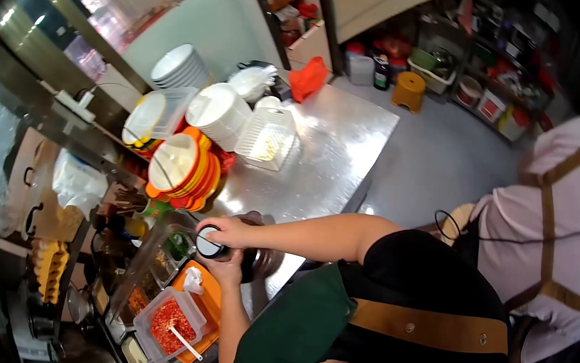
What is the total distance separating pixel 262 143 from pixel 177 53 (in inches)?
18.48

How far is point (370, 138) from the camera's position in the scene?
69.6cm

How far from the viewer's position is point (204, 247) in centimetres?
40.6

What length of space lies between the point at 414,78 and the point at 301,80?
124.1 cm

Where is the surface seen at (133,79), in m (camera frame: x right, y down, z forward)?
(-0.603, -0.406, 0.623)

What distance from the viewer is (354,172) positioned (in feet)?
2.179

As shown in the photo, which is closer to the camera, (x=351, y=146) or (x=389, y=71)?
(x=351, y=146)

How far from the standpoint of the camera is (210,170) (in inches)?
25.58

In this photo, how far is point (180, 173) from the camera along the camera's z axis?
0.658 meters

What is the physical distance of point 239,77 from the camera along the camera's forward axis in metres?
0.839

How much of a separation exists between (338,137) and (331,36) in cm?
128.3

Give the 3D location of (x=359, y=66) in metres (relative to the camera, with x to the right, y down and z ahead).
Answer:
(0.581, -0.947, 1.565)

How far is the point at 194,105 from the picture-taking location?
66.9 cm

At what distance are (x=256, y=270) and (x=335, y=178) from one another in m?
0.362

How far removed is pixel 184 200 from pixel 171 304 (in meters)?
0.344

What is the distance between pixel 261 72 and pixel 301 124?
278 millimetres

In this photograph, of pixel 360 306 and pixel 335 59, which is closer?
pixel 360 306

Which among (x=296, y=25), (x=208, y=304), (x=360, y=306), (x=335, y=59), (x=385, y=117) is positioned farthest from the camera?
(x=296, y=25)

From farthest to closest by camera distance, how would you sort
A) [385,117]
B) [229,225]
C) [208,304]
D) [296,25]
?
[296,25] > [385,117] > [208,304] > [229,225]

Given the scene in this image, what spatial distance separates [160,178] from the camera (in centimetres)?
58.7

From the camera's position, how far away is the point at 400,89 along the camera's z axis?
1.483 m

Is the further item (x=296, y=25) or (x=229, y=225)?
(x=296, y=25)

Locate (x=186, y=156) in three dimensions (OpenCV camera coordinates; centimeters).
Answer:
(-33.5, -8.4, 65.4)
